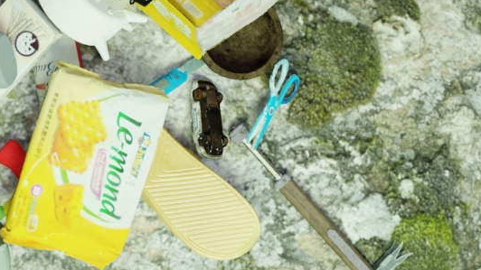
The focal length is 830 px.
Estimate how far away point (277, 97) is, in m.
1.157
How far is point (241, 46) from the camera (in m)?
1.127
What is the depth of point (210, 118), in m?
1.129
